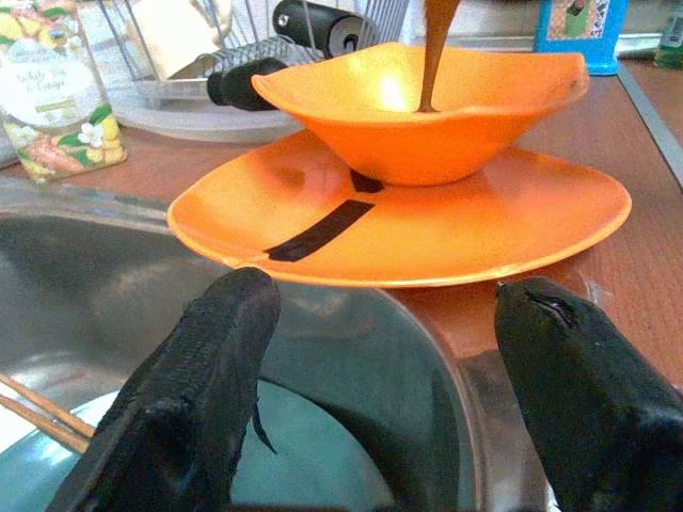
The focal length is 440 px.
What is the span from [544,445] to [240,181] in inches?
8.82

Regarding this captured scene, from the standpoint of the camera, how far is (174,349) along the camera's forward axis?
67mm

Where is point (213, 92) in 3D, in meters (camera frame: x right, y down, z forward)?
(-0.118, -0.150, 0.391)

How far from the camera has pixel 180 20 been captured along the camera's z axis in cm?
43.6

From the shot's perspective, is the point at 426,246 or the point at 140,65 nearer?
the point at 426,246

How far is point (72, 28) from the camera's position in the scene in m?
0.321

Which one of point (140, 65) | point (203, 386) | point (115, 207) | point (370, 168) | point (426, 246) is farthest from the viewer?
point (140, 65)

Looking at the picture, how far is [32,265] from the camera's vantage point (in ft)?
0.989

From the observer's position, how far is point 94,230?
28.2cm

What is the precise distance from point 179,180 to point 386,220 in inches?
7.20

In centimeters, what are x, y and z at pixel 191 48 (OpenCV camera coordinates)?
(-15.9, -21.8, 44.9)

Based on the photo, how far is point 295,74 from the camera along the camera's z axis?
0.947 ft

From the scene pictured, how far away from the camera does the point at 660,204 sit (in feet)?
0.814

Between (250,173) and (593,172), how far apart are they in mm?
201

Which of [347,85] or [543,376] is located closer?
[543,376]

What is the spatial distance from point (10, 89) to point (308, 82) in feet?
0.717

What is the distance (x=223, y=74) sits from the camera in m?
0.386

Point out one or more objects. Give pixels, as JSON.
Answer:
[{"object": "teal plate", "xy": [310, 470]}]
